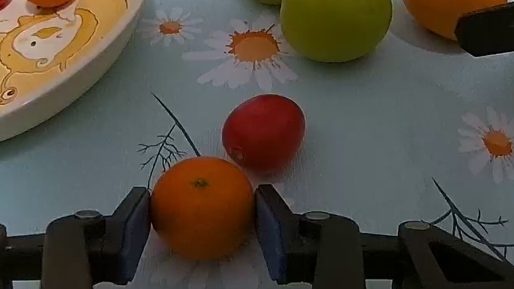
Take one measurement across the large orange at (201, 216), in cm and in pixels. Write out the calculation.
Actual size ≈ 3.4 cm
Opposite edges: (201, 156), (201, 259)
Apparent size = 259 − 156 = 103 px
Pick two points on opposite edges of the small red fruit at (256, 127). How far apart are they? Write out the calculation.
Actual size ≈ 2.9 cm
Opposite edges: (229, 114), (297, 148)
Apparent size = √((297 − 229)² + (148 − 114)²) = 76 px
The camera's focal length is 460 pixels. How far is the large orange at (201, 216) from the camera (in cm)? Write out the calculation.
Distance from the camera = focal length × actual size / apparent size = 460 × 3.4 / 103 = 15.2 cm
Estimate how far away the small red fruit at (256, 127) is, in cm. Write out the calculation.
Distance from the camera = focal length × actual size / apparent size = 460 × 2.9 / 76 = 17.6 cm
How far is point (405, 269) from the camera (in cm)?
8.4
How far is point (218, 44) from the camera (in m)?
0.244
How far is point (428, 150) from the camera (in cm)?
17.7
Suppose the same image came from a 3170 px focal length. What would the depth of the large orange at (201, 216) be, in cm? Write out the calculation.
Distance from the camera = focal length × actual size / apparent size = 3170 × 3.4 / 103 = 104.6 cm
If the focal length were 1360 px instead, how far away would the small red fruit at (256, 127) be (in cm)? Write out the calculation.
Distance from the camera = focal length × actual size / apparent size = 1360 × 2.9 / 76 = 51.9 cm
